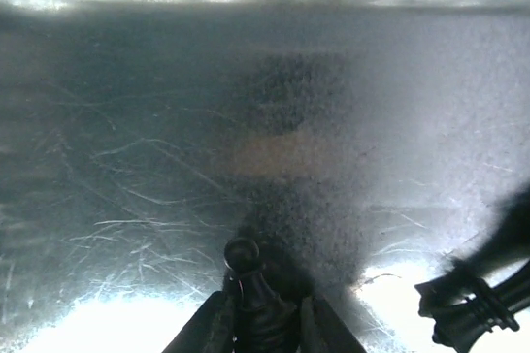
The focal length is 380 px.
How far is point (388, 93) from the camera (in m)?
0.087
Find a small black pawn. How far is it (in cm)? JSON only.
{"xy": [268, 320], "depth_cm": 7.6}
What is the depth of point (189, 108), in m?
0.089
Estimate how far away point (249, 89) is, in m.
0.088
